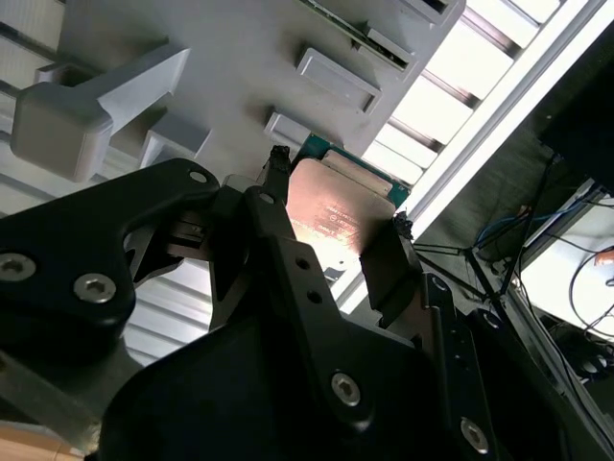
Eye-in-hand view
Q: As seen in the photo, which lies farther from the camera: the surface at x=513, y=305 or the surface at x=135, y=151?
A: the surface at x=513, y=305
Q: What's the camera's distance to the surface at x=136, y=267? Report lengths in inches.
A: approximately 3.8 inches
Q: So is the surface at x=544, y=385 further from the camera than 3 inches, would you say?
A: yes
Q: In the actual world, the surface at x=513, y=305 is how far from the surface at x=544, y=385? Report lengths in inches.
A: approximately 46.5 inches
